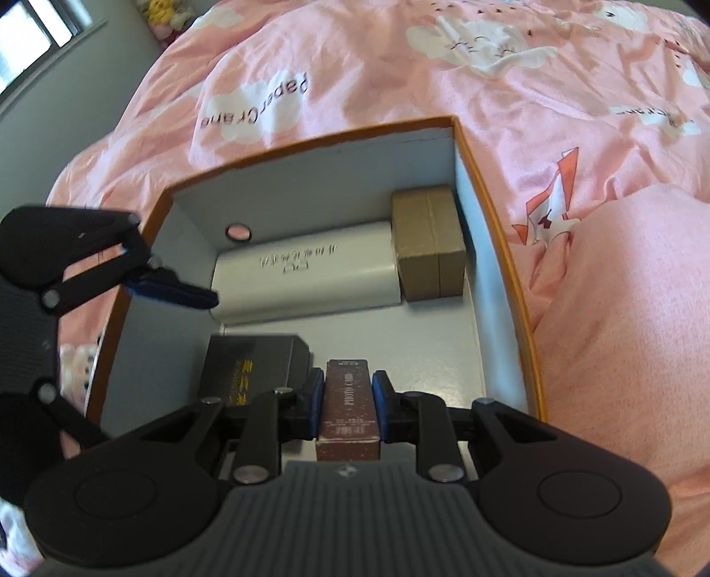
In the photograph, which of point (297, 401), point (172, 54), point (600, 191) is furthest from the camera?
point (172, 54)

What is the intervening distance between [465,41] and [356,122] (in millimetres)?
264

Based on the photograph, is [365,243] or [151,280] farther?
[365,243]

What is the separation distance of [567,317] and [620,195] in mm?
135

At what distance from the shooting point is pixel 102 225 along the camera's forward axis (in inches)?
5.01

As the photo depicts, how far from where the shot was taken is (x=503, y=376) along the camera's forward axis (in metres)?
0.142

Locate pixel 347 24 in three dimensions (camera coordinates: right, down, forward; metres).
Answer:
(-0.004, -0.376, 0.343)

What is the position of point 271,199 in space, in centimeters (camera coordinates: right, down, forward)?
(-5.8, -7.2, 23.2)

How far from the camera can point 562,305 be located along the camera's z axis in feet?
0.542

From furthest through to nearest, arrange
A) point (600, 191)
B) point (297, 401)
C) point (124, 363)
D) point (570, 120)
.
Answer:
1. point (570, 120)
2. point (600, 191)
3. point (124, 363)
4. point (297, 401)

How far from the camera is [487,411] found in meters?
0.083

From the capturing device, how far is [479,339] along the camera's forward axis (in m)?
0.213

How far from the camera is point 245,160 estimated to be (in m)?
0.201

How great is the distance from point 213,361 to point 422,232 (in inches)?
6.75

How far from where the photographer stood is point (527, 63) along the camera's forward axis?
12.47 inches

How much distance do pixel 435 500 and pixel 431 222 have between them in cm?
18.1

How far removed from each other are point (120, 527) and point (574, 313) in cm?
20.0

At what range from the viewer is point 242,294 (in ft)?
0.839

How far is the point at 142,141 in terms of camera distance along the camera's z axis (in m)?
0.390

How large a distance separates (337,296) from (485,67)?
361mm

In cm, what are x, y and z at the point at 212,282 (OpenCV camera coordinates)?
(-11.9, -1.4, 27.0)

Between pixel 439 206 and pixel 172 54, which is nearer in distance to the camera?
pixel 439 206

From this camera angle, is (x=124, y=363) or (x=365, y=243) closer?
(x=124, y=363)
